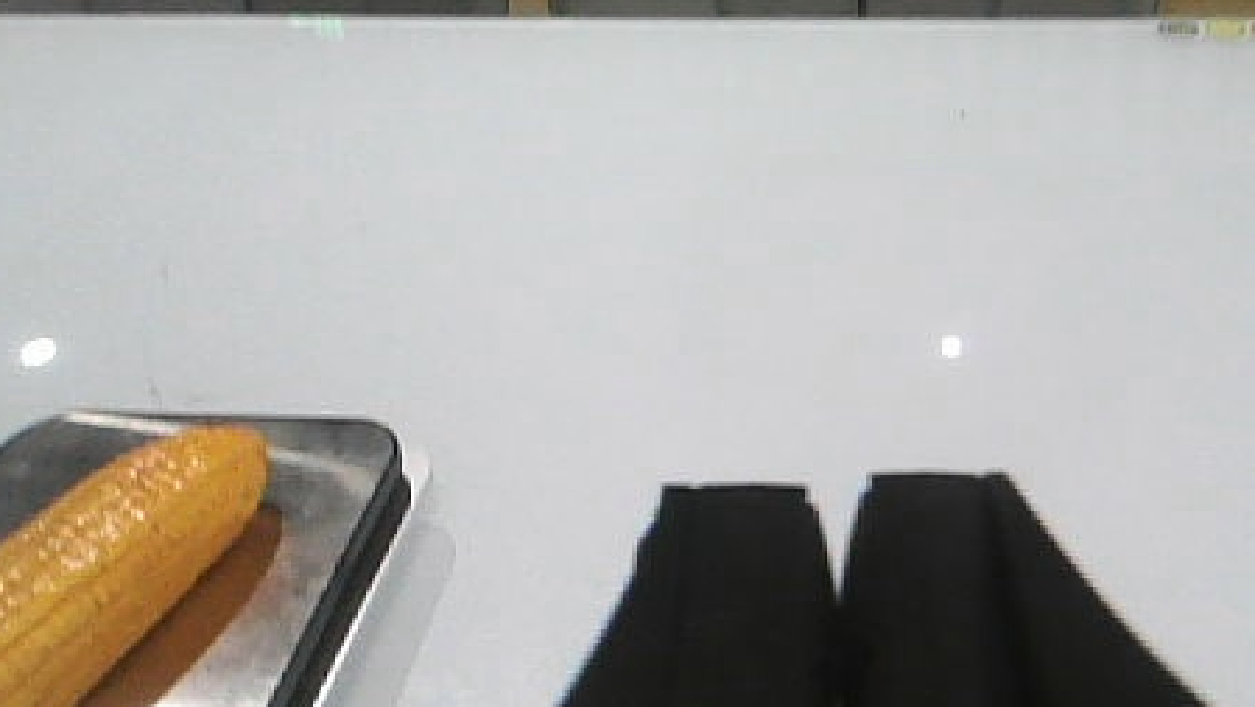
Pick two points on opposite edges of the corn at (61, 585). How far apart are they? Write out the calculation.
Actual size ~ 4.5 cm
Endpoints: (17, 528), (118, 658)
Size in the image = sqrt((118 - 17)**2 + (658 - 528)**2) = 165 px
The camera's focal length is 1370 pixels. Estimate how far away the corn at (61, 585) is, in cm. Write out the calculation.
Depth = focal length * actual size / size in the image = 1370 * 4.5 / 165 = 37.4 cm
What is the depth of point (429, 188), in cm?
68.8
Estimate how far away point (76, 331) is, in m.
0.59
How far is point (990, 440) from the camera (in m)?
0.51
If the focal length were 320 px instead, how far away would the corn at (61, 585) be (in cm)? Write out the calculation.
Depth = focal length * actual size / size in the image = 320 * 4.5 / 165 = 8.7 cm
